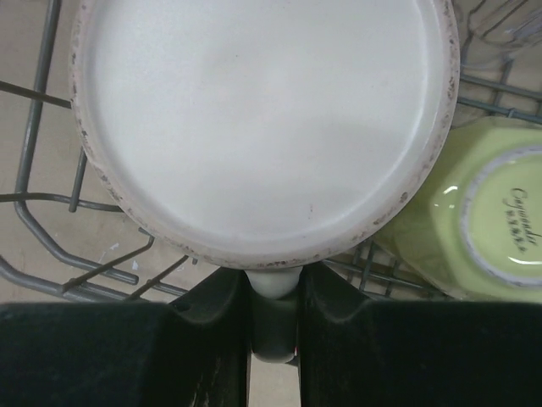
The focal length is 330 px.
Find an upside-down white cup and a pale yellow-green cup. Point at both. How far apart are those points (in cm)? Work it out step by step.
Upside-down white cup: at (262, 119), depth: about 8.8 cm
Pale yellow-green cup: at (474, 212), depth: about 10.8 cm
Difference across the image: about 7.3 cm
Depth difference = 10.8 - 8.8 = 2.0 cm
Straight-line distance = sqrt(difference across the image^2 + depth difference^2) = sqrt(7.3^2 + 2.0^2) = 7.6 cm
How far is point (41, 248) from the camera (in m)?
0.26
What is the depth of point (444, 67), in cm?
8.2
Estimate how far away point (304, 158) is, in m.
0.09
